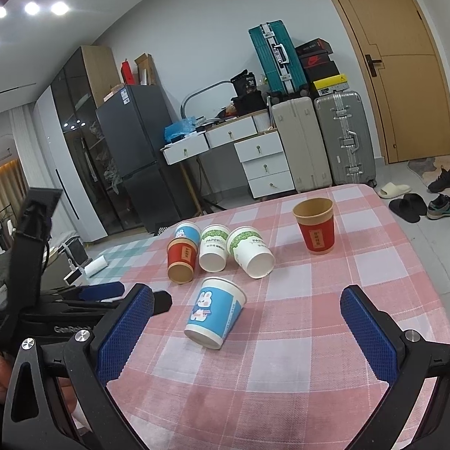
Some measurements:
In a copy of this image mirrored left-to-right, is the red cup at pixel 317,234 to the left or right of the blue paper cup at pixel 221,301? Left
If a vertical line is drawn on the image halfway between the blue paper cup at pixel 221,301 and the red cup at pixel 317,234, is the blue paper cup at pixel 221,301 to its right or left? Left
